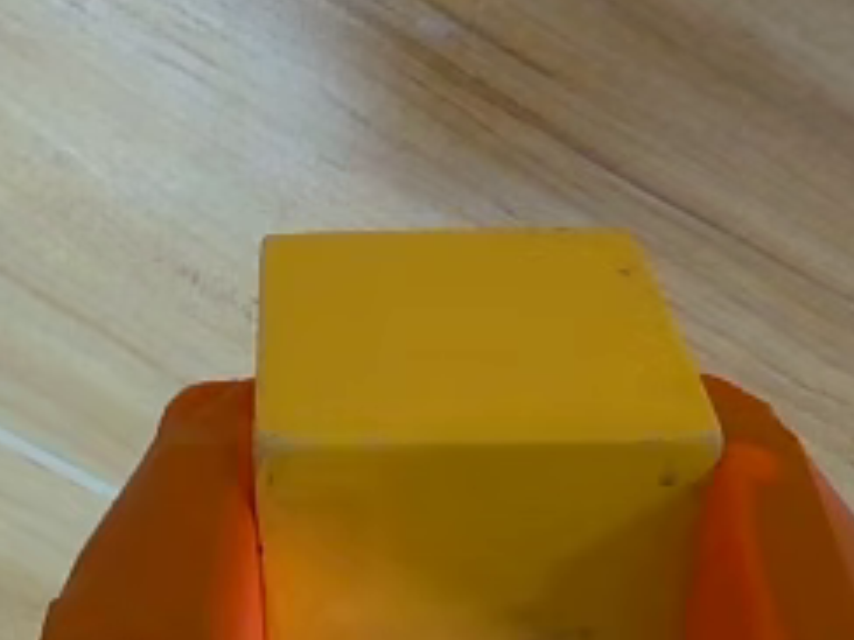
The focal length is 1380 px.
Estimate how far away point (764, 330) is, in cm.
21.9
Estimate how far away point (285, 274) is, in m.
0.135
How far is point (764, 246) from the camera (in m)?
0.212
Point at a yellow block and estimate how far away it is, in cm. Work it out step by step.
Position in the image: (488, 424)
Edges: (257, 496), (698, 496)
Span in the image = 698 − 257 = 441 px
Real span ≈ 3.9 cm
Depth = focal length × real span ÷ span in the image = 1380 × 3.9 ÷ 441 = 12.2 cm
